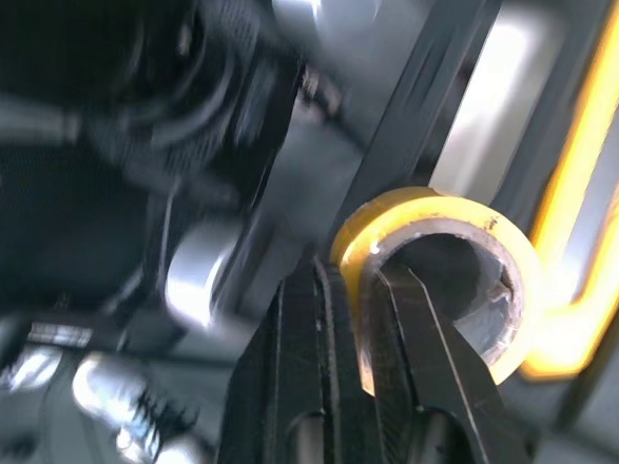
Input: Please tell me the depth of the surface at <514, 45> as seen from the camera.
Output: Approximately 0.14 metres.
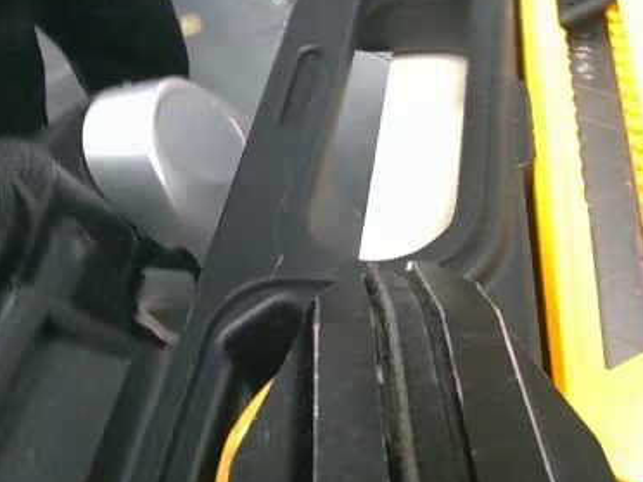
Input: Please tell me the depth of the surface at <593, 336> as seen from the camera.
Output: Approximately 0.10 metres.
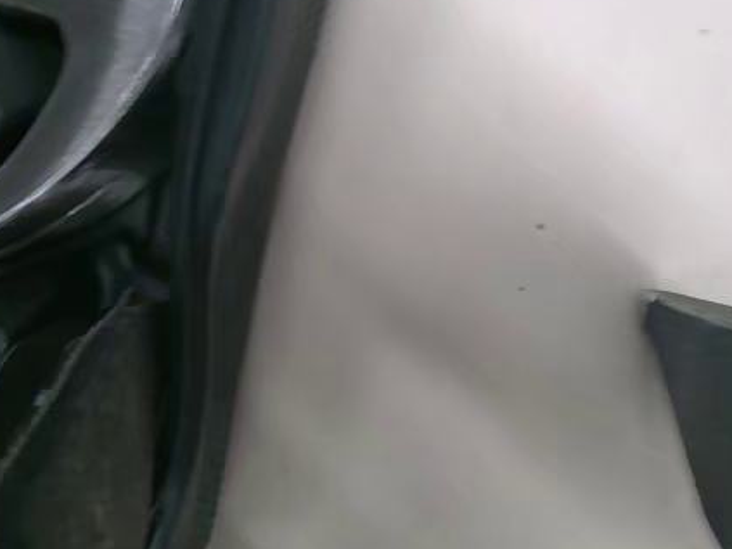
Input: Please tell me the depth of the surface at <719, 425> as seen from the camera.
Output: Approximately 0.08 metres.
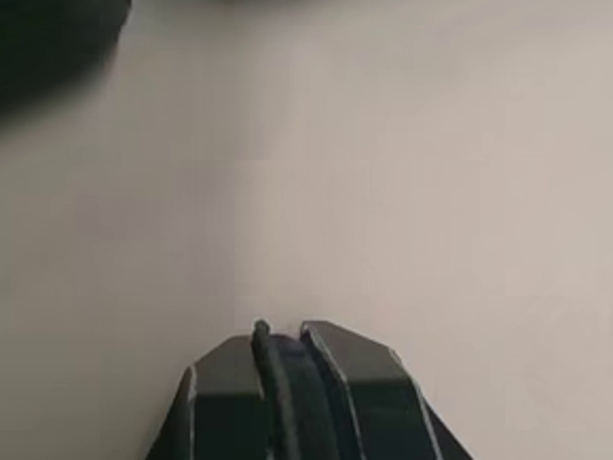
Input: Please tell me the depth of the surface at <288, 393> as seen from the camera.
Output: Approximately 0.07 metres.
